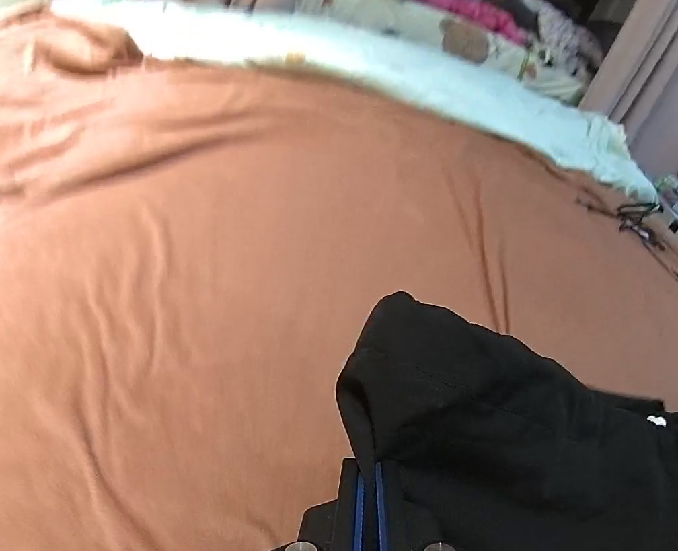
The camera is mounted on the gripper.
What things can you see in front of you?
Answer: I can see a black cloth item in my gripper, an orange-brown sheet, a pale bluish-white cloth along its far edge, some dark cables, and a patterned cloth and a bright pink cloth in the background.
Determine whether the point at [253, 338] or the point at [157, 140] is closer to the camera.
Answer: the point at [253, 338]
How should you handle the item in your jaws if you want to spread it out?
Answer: Keep a firm grip on its edge and pull it slowly so it opens out without slipping or bunching up.
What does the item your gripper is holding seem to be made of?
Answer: Soft fabric
